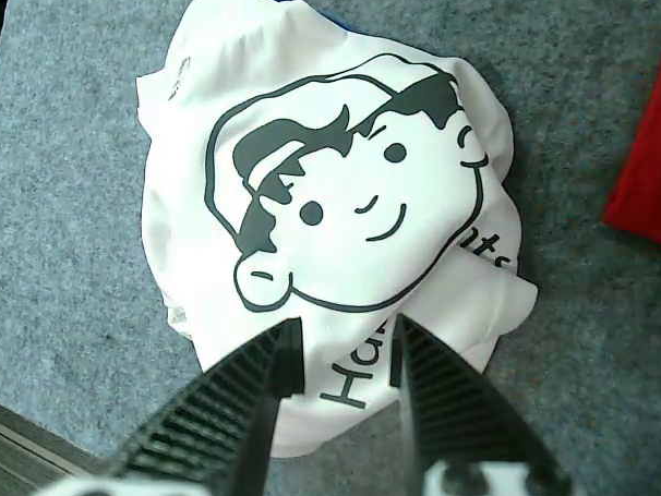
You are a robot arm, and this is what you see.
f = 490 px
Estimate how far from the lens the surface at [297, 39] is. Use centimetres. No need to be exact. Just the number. 25
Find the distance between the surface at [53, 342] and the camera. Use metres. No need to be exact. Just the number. 0.33
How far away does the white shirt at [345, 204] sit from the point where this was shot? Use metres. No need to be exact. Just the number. 0.20
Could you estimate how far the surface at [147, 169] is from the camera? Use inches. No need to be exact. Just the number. 10
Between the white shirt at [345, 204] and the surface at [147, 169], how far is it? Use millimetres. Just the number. 116
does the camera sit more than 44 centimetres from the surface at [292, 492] No
